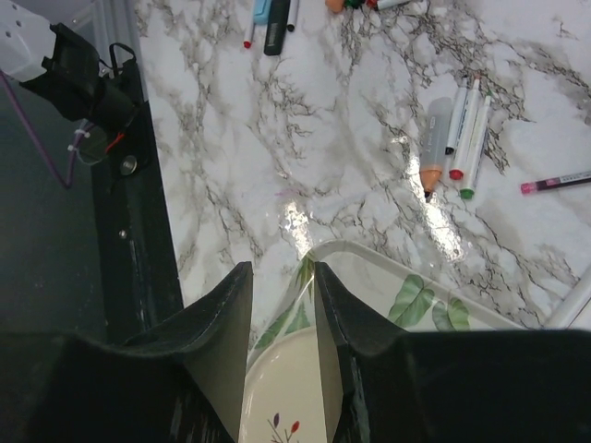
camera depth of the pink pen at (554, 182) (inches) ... 12.4
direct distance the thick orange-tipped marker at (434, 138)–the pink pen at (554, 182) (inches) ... 4.3
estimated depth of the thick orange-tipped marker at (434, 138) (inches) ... 14.0
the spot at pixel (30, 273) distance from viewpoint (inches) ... 21.7
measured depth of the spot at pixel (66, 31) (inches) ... 16.6
